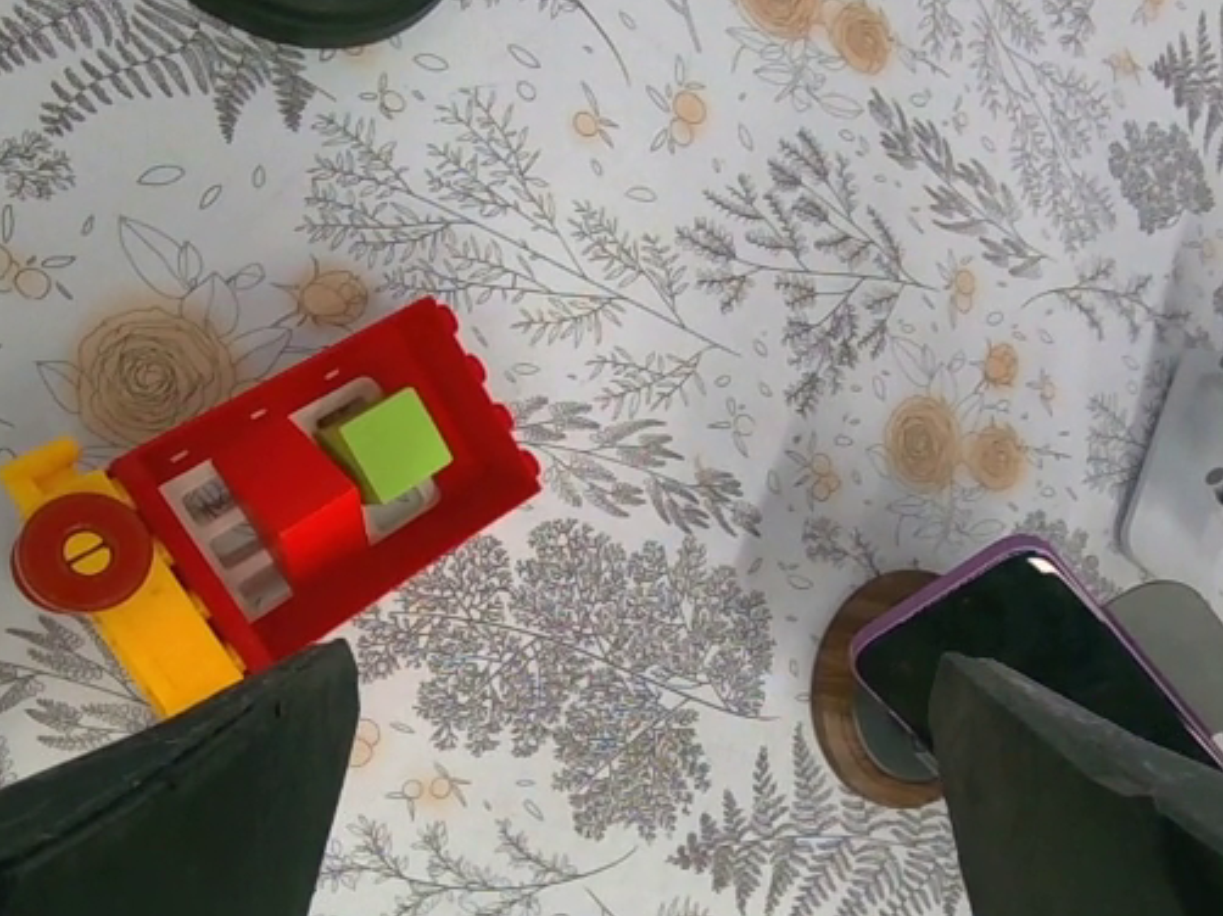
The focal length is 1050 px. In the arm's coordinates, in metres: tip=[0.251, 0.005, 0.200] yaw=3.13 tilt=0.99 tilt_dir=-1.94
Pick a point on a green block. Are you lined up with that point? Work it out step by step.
Green block: at (383, 442)
Spot straight below the gripper: (352, 626)
Error right in the picture ≈ 0.000 m
Error up in the picture ≈ 0.052 m
Picture right, in the arm's axes = (cos(yaw), sin(yaw)) = (cos(3.13), sin(3.13)) = (-1.000, 0.012)
Picture up, in the arm's axes = (-sin(yaw), cos(yaw)) = (-0.012, -1.000)
Move = error right × picture right + error up × picture up = 0.000 × (-1.000, 0.012) + 0.052 × (-0.012, -1.000) = (-0.001, -0.052) m
New position = tip + move = (0.251, 0.005) + (-0.001, -0.052) = (0.250, -0.047) m
Length of the move = √((-0.001)² + (-0.052)²) = 0.052 m
Lined up (within 0.02 m)? 0.052 ≥ 0.02, so no
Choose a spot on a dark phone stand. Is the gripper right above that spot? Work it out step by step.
Dark phone stand: at (885, 768)
Spot straight below the gripper: (352, 626)
Error right in the picture ≈ 0.199 m
Error up in the picture ≈ -0.057 m
Picture right, in the arm's axes = (cos(yaw), sin(yaw)) = (cos(3.13), sin(3.13)) = (-1.000, 0.012)
Picture up, in the arm's axes = (-sin(yaw), cos(yaw)) = (-0.012, -1.000)
Move = error right × picture right + error up × picture up = 0.199 × (-1.000, 0.012) + (-0.057) × (-0.012, -1.000) = (-0.198, 0.059) m
New position = tip + move = (0.251, 0.005) + (-0.198, 0.059) = (0.053, 0.064) m
Length of the move = √((-0.198)² + 0.059²) = 0.207 m
Lined up (within 0.02 m)? 0.207 ≥ 0.02, so no
